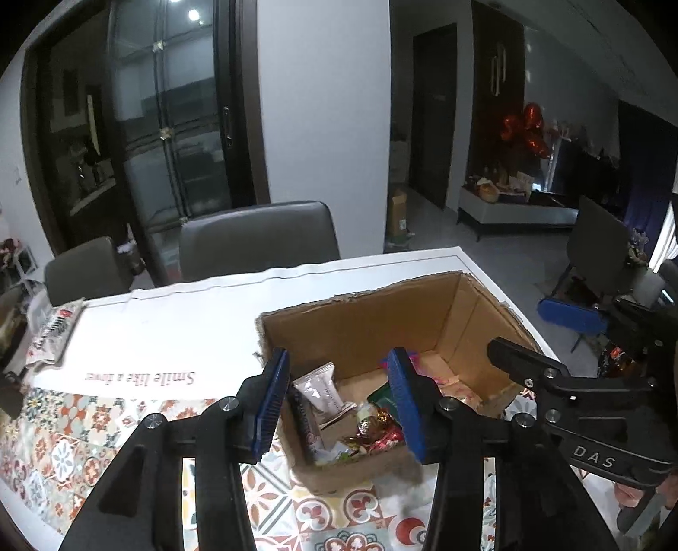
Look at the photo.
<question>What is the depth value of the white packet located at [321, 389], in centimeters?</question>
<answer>Approximately 27.9 cm.</answer>
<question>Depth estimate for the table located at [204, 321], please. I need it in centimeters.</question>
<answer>Approximately 43.8 cm.</answer>
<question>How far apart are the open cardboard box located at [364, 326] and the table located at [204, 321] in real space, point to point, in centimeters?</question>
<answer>Approximately 31.6 cm.</answer>
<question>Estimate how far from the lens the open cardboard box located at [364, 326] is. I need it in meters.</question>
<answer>Approximately 0.284 m.</answer>
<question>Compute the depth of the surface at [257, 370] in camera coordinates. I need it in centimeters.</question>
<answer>Approximately 35.9 cm.</answer>
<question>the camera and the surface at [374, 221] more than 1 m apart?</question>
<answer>Yes.</answer>
